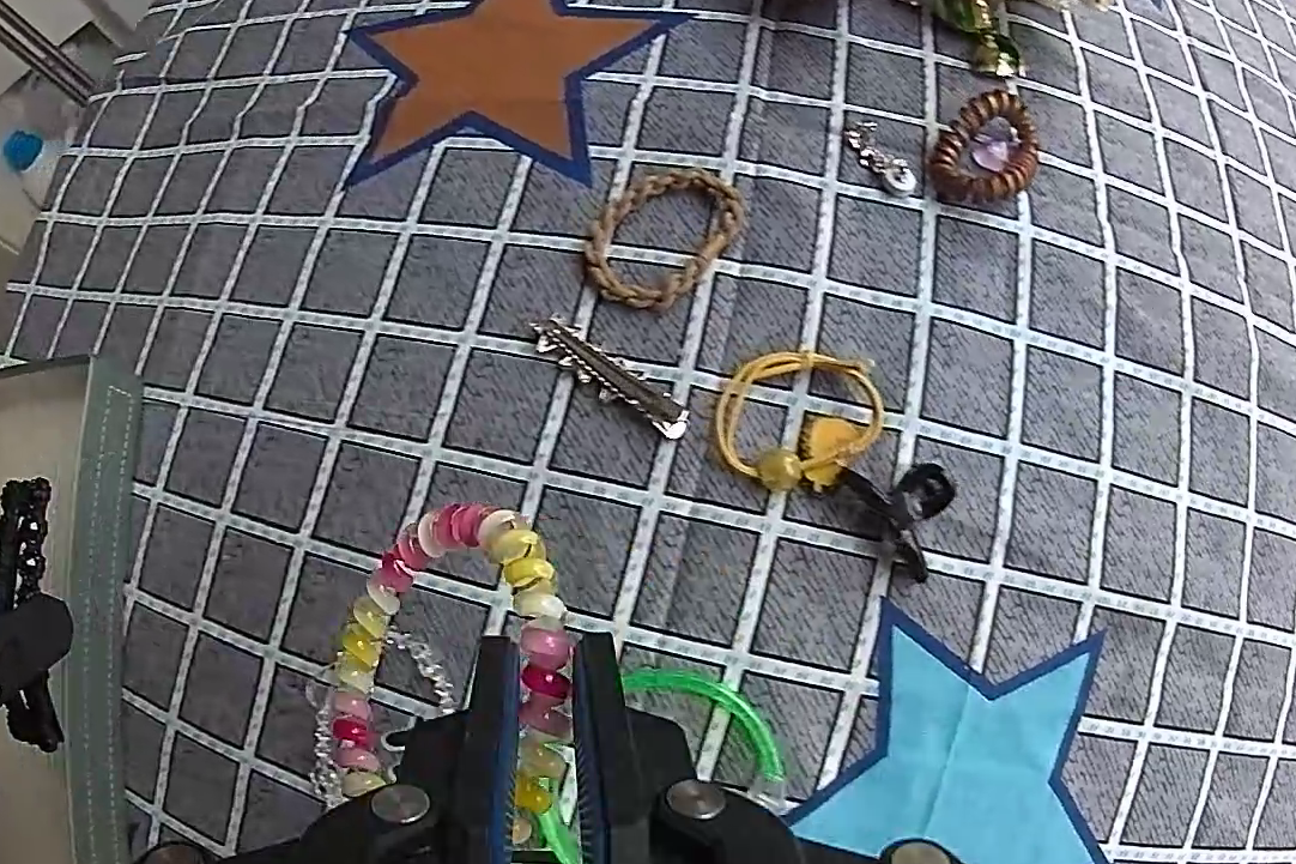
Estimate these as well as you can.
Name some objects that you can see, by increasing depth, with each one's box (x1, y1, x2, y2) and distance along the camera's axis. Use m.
1. black hair claw clip: [838, 463, 956, 584]; 0.206 m
2. yellow hair tie: [714, 351, 885, 493]; 0.227 m
3. brown coil hair tie: [927, 89, 1040, 203]; 0.231 m
4. silver hair clip: [843, 125, 922, 198]; 0.239 m
5. silver hair clip: [528, 319, 689, 440]; 0.250 m
6. brown coil hair tie: [585, 168, 745, 310]; 0.250 m

